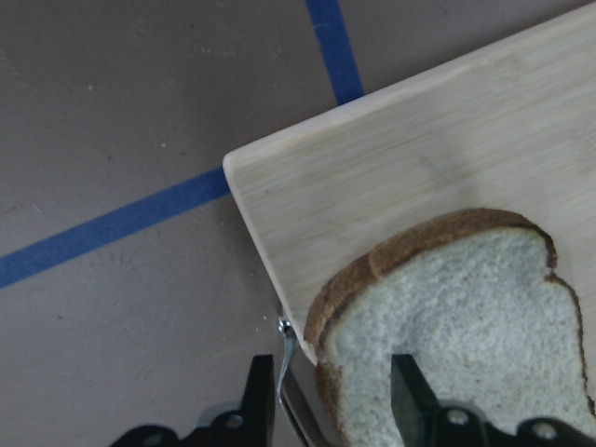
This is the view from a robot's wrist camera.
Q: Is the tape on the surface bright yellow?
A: No, the tape on the surface is blue.
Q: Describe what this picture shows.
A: A slice of bread lies on a pale wooden board on a grey surface marked with tape, with a thin metal utensil beside the board and dark gripper fingers at the bottom edge.
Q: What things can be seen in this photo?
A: Bread, pale board, blue tape, metal utensil, black gripper fingers
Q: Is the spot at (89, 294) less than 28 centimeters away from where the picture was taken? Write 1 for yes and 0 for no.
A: 1
